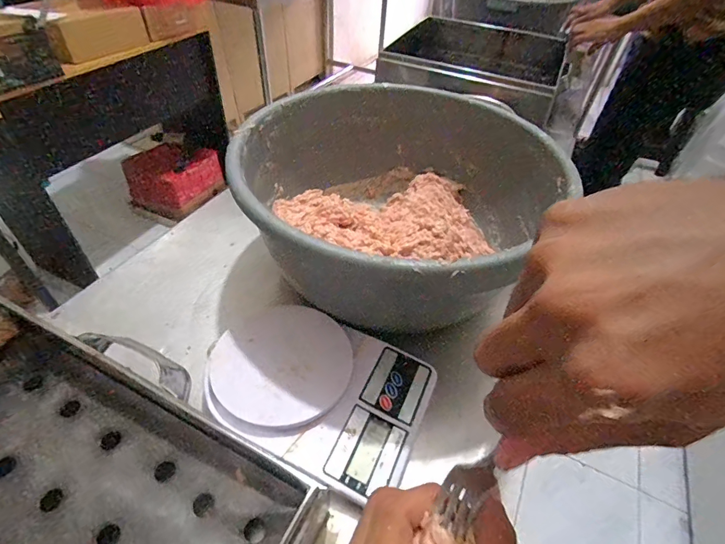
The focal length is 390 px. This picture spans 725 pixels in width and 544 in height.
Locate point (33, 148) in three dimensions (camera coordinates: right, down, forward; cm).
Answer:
(-89.9, -33.7, 106.9)

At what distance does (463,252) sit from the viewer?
515mm

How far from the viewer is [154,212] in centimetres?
162.9

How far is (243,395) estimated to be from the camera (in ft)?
1.179

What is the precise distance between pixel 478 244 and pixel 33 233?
4.155 ft

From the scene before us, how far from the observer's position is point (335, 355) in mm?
399

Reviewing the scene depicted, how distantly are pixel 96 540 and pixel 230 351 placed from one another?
0.168 m

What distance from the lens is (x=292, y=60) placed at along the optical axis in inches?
93.23

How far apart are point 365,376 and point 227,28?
6.612 ft

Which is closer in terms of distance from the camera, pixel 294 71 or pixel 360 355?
pixel 360 355

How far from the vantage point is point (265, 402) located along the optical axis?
35.7 centimetres

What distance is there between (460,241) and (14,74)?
1.202 m

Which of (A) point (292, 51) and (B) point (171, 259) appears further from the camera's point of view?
(A) point (292, 51)

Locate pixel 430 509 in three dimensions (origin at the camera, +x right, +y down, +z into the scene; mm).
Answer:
(31, 109, 180)

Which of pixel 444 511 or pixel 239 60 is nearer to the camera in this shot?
pixel 444 511

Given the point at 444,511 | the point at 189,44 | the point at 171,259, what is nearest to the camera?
the point at 444,511

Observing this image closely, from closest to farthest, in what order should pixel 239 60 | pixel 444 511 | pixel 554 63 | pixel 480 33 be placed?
pixel 444 511 → pixel 554 63 → pixel 480 33 → pixel 239 60

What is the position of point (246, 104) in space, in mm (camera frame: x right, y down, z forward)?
(-633, -911, 2135)

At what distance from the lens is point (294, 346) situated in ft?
1.317

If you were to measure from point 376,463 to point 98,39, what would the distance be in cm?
138.0

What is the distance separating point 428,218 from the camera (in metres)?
0.494

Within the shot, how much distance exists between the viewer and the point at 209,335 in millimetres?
445

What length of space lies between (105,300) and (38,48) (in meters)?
0.981
